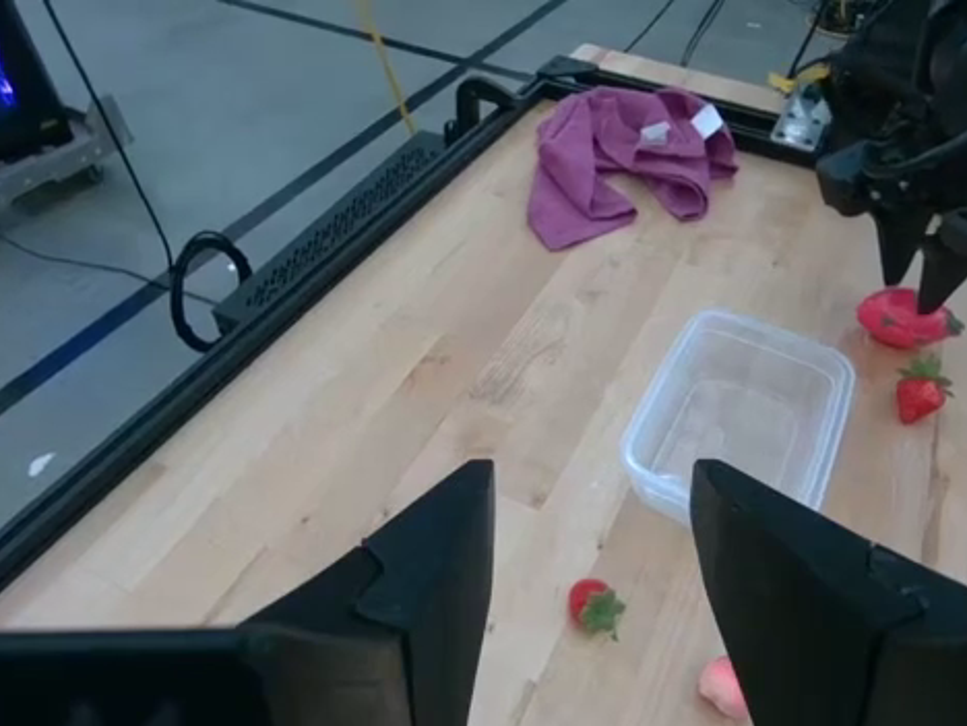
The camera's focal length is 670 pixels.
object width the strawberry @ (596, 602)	2.9 cm.
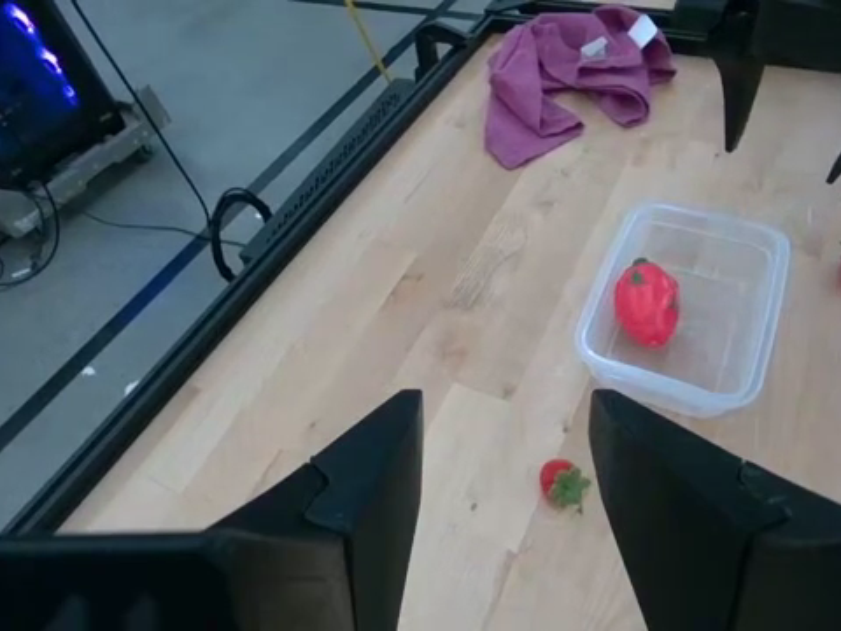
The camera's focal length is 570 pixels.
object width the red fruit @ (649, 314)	4.3 cm.
